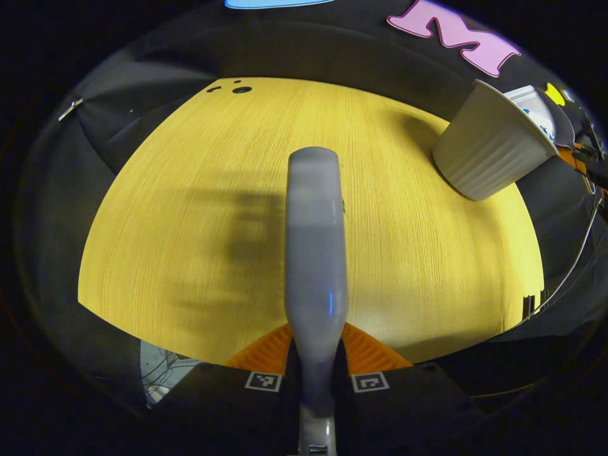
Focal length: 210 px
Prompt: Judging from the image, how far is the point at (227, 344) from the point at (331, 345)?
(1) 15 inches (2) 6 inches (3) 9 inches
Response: 2

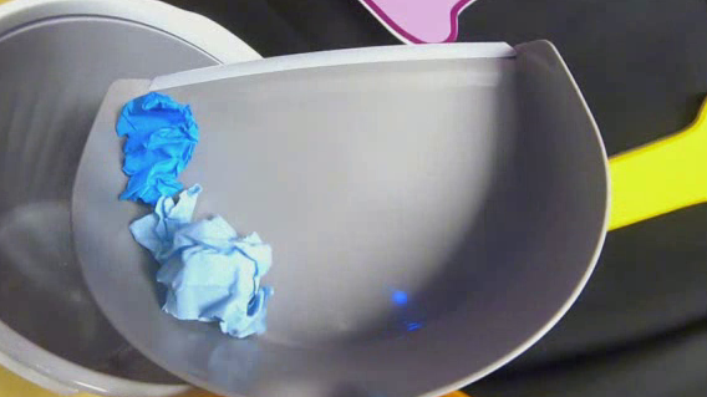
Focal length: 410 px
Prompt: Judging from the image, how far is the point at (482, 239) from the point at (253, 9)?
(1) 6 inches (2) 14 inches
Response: 2

